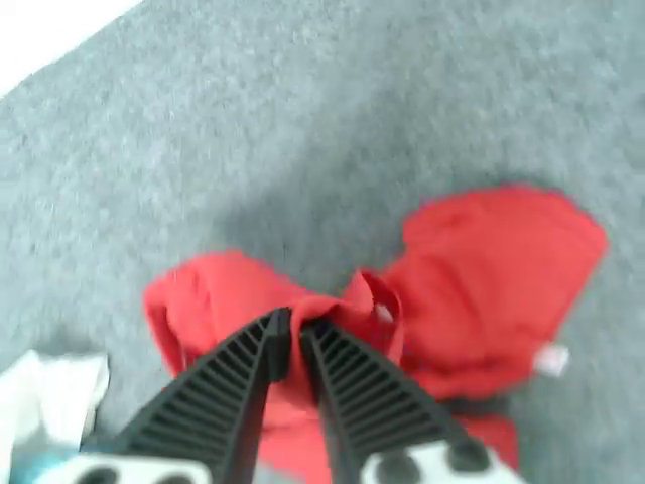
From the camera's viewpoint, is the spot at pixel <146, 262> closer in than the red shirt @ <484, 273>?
no
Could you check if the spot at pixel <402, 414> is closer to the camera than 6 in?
yes
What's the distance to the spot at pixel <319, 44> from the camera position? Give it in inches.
about 12.4 in
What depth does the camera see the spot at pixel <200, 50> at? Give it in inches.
about 13.1 in
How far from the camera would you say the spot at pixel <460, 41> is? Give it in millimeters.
about 296 mm
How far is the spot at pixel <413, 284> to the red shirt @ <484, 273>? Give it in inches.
about 1.5 in
